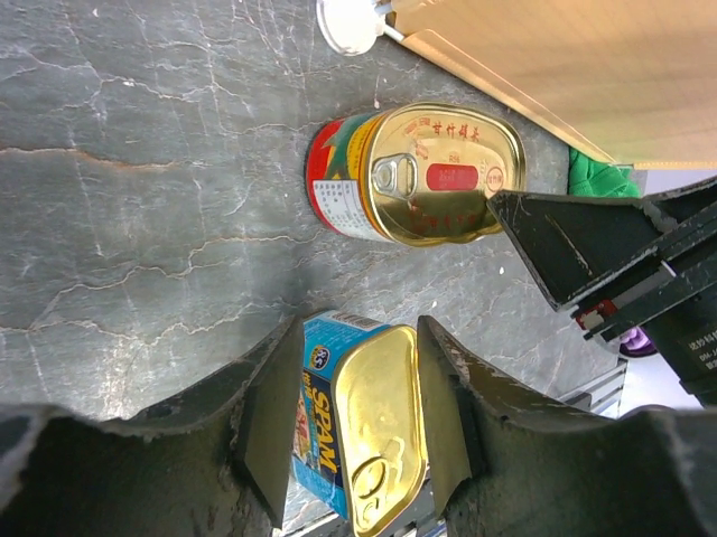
How far would I have to move to get from the spot at (49, 186) to the spot at (354, 394) in a straight line? (in metres) Roughly is fine. Tell me briefly.
Somewhere around 0.13 metres.

Please tell me the depth of the spot at (112, 63) as seen from the camera. (in metres) Roughly is fine. Tell me briefly.
0.15 metres, roughly.

How far back from the lens is the spot at (338, 498)? (in metres) Roughly is fine. Tell me briefly.
Somewhere near 0.20 metres.

Can you tell how far the spot at (354, 394) is from the camera? (in metres) Roughly is fine. Tell me briefly.
0.19 metres, roughly.

How far is the spot at (631, 134) from where the picture was taken? (in metres) Roughly is fine. Answer in a sentence.
The camera is 0.36 metres from the spot at (631, 134).

How far is the spot at (112, 63) located from the spot at (338, 498)? (in metres) Roughly is fine. Tell me briefly.
Around 0.20 metres.

Is distance camera to the spot at (49, 186) smaller than 0.063 metres?
no

How far is the spot at (250, 142) from the spot at (605, 212)? (in metres) Roughly is fine. Tell me briefly.
About 0.17 metres, straight-line.

